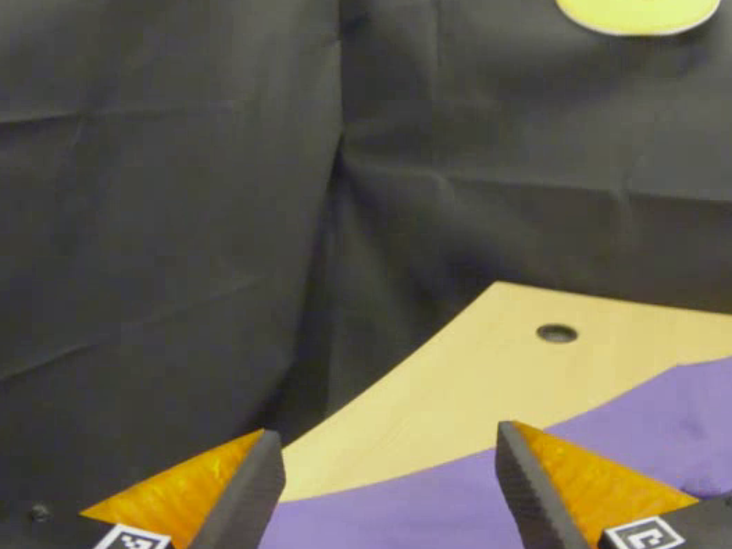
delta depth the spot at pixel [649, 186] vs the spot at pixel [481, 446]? approx. 8.7 in
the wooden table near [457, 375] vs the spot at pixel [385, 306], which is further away the spot at pixel [385, 306]
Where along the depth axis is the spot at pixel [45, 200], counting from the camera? approx. 21.3 in
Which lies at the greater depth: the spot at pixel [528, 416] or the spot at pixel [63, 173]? the spot at pixel [63, 173]
